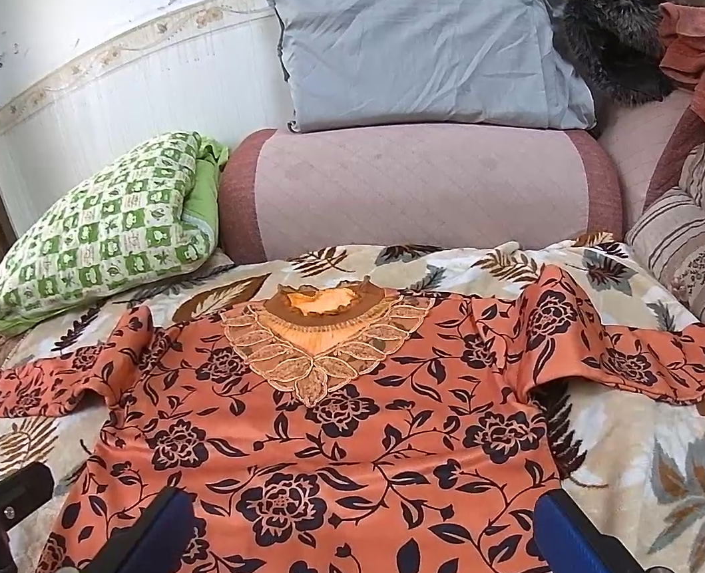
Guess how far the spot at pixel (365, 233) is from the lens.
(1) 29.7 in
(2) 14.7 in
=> 1
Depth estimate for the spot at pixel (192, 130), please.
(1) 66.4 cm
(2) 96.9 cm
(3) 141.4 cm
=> 2
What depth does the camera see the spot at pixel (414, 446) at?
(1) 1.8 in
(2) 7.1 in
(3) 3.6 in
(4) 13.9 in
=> 4
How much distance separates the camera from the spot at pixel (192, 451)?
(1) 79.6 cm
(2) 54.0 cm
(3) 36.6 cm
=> 3
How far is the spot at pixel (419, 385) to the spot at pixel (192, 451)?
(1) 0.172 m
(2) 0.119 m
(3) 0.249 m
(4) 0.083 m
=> 3
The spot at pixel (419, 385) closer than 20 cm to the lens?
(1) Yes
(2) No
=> 2
